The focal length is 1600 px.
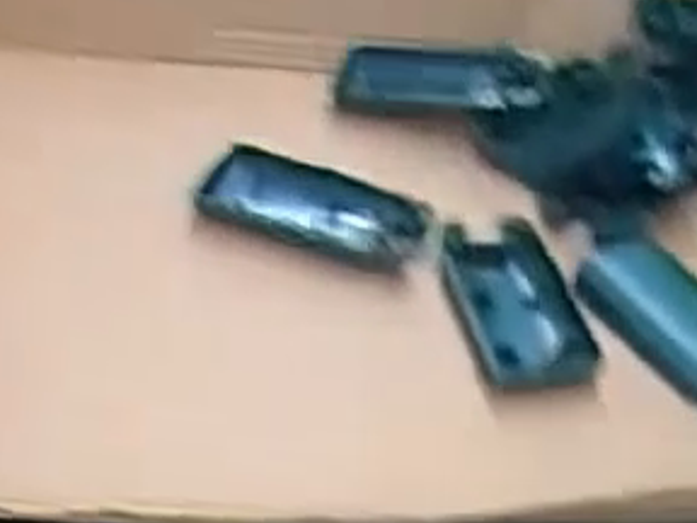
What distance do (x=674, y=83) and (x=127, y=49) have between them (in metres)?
0.248

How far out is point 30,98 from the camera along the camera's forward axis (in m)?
0.751

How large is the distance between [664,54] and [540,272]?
0.456 feet

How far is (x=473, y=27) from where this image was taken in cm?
73.8

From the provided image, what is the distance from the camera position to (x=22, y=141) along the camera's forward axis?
76.1cm

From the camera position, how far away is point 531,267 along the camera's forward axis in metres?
0.639

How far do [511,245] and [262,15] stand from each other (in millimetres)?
175

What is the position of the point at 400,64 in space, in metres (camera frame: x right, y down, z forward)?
(0.024, -0.090, 0.738)

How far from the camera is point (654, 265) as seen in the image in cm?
64.1

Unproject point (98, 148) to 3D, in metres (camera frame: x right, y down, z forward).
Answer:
(-0.115, -0.052, 0.760)

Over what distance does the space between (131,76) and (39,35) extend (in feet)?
0.143

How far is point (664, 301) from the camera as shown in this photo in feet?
2.037

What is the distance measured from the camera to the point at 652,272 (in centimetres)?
63.7

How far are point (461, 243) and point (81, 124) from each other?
212 millimetres

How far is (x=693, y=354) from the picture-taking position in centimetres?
58.7

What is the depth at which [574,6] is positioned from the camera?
72.5cm

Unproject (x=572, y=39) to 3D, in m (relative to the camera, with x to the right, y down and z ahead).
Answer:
(0.103, -0.102, 0.730)
